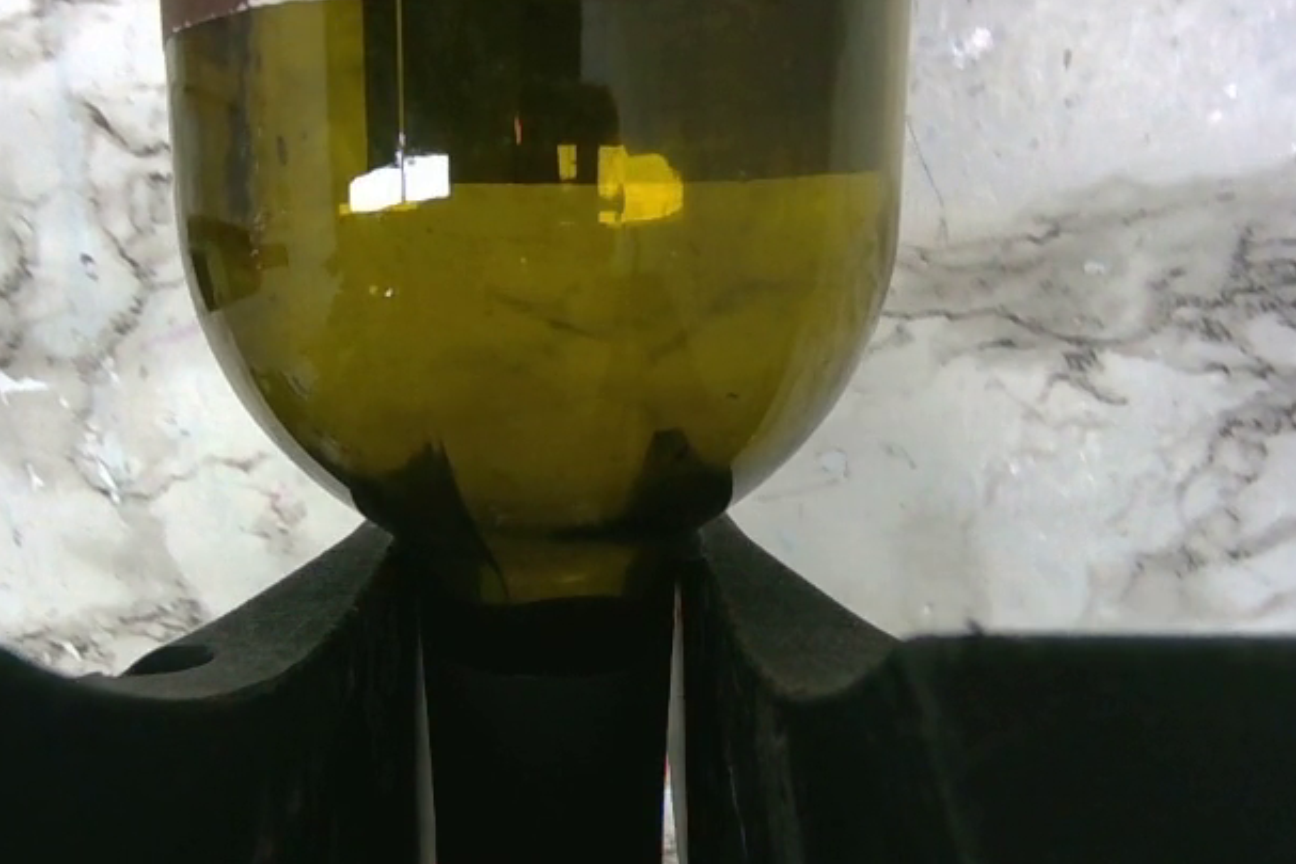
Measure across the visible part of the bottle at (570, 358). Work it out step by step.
Physical size ≈ 6.2 cm
Edges: (220, 358), (857, 358)
Apparent size = 857 - 220 = 637 px
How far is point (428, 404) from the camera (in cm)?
7.9
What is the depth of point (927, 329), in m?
0.185
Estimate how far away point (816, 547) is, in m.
0.200
